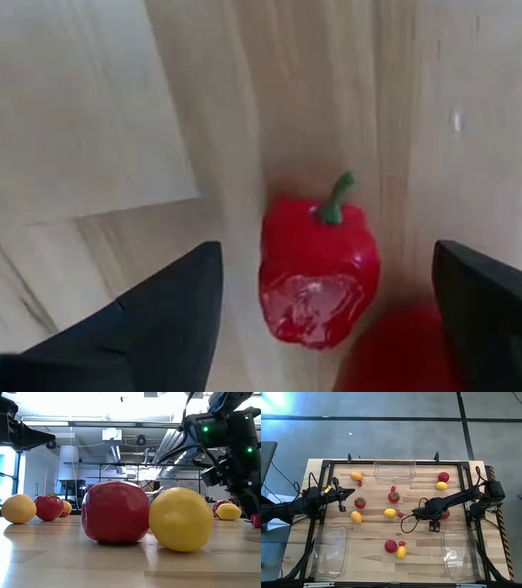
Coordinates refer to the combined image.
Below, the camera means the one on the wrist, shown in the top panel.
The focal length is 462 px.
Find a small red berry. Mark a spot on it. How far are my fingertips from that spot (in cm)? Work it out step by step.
Where the fingertips would meet: at (339, 261), depth ≈ 10.9 cm
Small red berry: at (317, 273), depth ≈ 10.2 cm
Forward = object depth − fingertip depth = 10.2 − 10.9 = -0.7 cm
Right of the fingertips ≈ -0.5 cm
Down from the fingertips ≈ 0.2 cm
Straight-line distance = √(forward² + right² + down²) = √((-0.7)² + (-0.5)² + 0.2²) = 0.9 cm
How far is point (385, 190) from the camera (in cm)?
11.6
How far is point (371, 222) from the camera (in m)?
0.121
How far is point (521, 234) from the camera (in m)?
0.128
